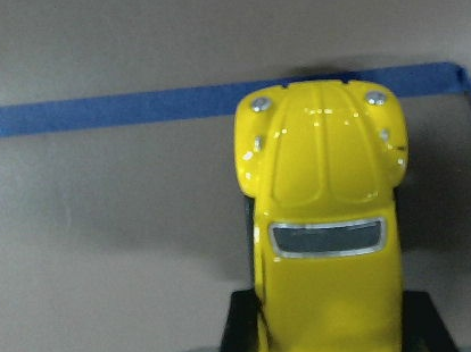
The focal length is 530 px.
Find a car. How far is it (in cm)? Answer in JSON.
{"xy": [327, 240], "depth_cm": 13.3}
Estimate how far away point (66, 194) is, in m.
0.178
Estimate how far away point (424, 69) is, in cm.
16.7
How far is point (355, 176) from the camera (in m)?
0.134
